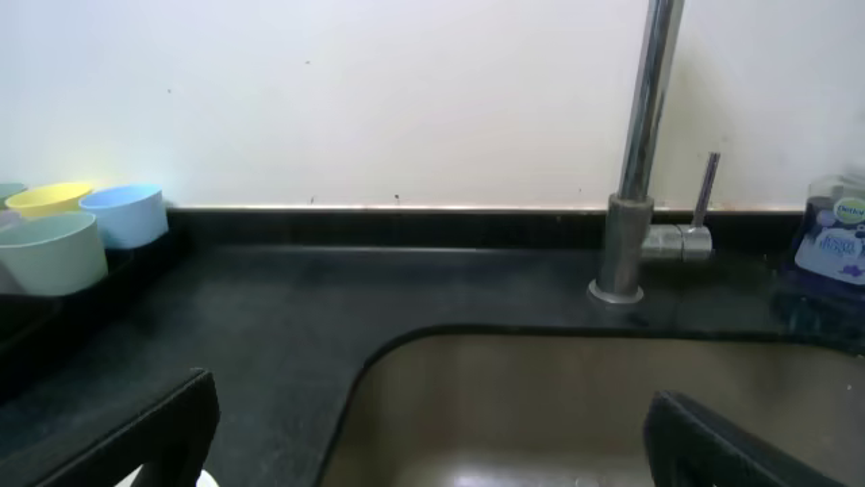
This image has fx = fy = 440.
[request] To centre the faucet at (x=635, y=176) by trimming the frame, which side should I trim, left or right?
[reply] left
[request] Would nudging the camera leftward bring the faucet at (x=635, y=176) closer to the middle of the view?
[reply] no
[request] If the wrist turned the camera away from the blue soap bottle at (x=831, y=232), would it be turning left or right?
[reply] left
